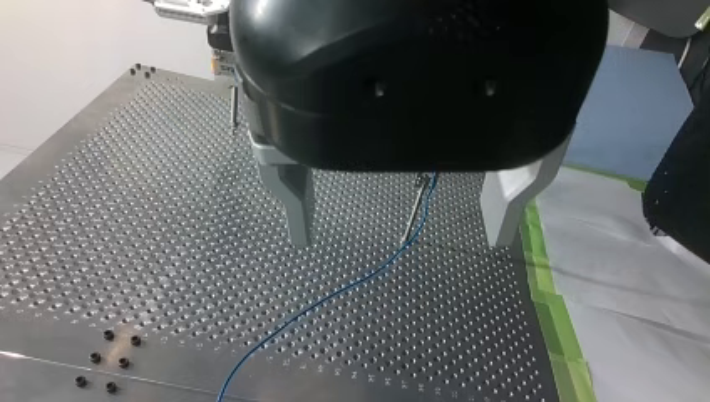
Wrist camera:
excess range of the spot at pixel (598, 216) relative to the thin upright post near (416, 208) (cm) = 25.2
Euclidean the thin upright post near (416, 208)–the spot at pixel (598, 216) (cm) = 46.0
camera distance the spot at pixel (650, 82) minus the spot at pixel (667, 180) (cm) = 35.5
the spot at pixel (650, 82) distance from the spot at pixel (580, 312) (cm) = 90.5
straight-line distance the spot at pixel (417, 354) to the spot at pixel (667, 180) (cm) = 69.7
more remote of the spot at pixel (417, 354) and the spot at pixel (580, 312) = spot at pixel (580, 312)
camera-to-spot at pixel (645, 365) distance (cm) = 70.0
